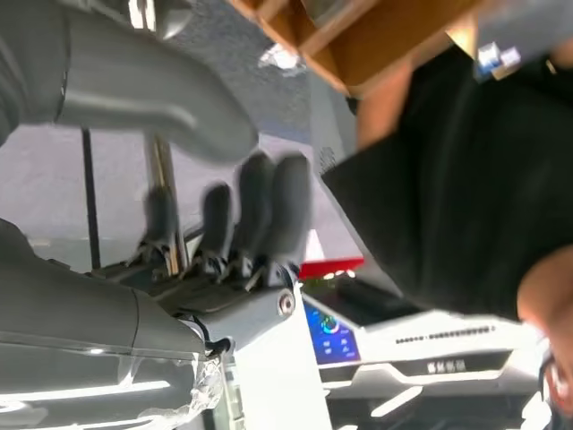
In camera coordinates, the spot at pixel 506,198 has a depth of 24.6 inches.
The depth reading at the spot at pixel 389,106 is 26.0 inches.
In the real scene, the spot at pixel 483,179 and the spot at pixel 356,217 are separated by 8.2 inches, point to point.
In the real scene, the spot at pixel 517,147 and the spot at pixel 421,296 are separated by 11.1 inches, point to point.
